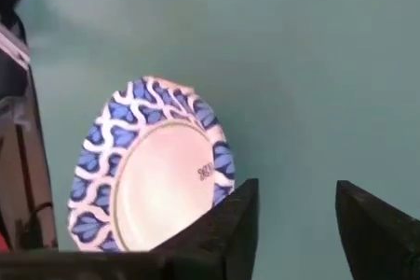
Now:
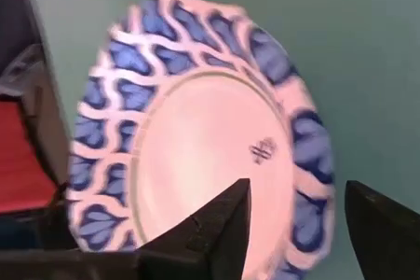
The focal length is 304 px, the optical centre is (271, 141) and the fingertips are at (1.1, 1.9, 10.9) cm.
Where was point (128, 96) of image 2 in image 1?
[118, 137]
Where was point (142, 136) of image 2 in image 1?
[124, 165]
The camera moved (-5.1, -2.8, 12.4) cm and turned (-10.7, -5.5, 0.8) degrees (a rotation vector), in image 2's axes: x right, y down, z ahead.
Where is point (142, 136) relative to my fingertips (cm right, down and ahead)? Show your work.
Match in image 1: (124, 165)
Lens distortion: small
Corrected for the turn = (124, 165) rotated by (10.7, 5.5, -0.8) degrees = (158, 110)
Parallax in y = 110 - 136 = -26 px
Pixels from centre = 110 - 141 = -31 px
Depth = (focal length × move down - pixels from centre × move ahead) / parallax = (304 × (-2.8) - (-31) × 12.4) / (-26) = (-851.2 - (-384.4)) / (-26) = -466.8 / (-26) = 18.0 cm
Right of the camera = (x - centre x) × depth / focal length = (142 - 271) × 18.0 / 304 = -7.6 cm
Down from the camera = (y - centre y) × depth / focal length = (136 - 141) × 18.0 / 304 = -0.3 cm
From the fingertips = (right, down, depth) - fingertips = (-7.6, -0.3, 18.0) - (1.1, 1.9, 10.9) = (-8.7, -2.2, 7.1) cm
Between the fingers? no
